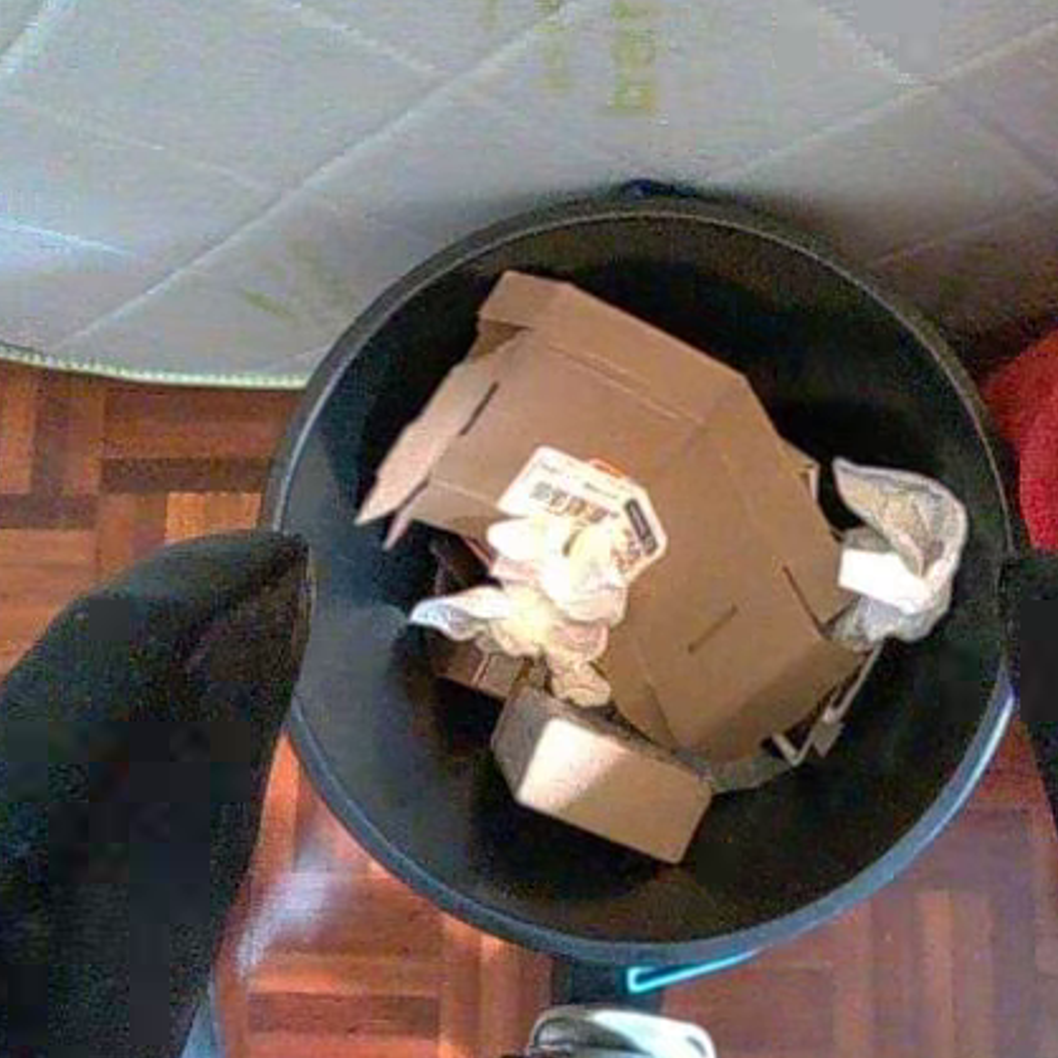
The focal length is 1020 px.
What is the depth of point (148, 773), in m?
0.066
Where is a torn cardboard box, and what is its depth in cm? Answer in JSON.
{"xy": [656, 520], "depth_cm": 50.7}
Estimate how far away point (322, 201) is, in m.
0.401
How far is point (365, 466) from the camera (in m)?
0.452
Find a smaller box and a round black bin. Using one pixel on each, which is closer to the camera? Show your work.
Smaller box: pixel (593, 773), depth ≈ 45.9 cm
Round black bin: pixel (350, 745), depth ≈ 41.3 cm
Depths: 41.3 < 45.9
Closer: round black bin
